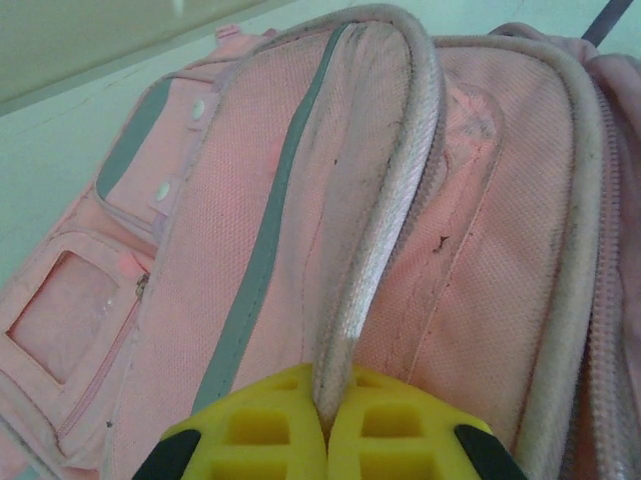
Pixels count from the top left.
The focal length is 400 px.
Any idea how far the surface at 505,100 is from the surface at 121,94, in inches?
Around 16.4 inches.

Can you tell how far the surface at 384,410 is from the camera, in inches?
2.8 inches from the camera.

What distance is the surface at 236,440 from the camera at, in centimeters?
Close to 6.4 centimeters.

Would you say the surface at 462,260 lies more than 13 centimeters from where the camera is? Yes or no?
No.

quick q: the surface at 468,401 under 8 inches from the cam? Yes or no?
Yes.

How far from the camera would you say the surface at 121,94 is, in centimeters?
I'd estimate 41.0 centimeters.

